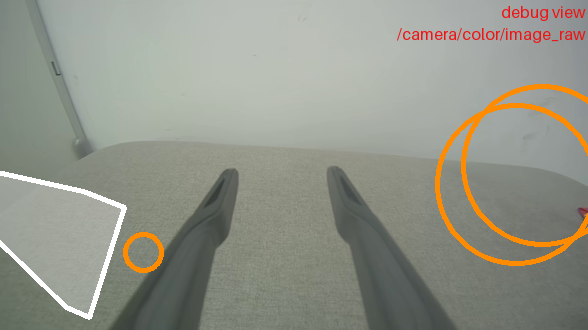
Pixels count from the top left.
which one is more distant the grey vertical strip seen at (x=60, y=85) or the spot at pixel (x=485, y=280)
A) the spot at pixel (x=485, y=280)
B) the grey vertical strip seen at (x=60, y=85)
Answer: B
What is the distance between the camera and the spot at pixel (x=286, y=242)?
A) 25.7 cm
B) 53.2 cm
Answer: A
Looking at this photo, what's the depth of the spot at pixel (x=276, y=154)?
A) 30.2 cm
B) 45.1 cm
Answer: B
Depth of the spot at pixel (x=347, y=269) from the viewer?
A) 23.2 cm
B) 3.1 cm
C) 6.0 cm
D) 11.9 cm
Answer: A
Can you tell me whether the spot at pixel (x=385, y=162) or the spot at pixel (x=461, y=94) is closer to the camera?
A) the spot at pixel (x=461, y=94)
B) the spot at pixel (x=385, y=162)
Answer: B
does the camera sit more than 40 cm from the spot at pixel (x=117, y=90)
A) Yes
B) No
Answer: A
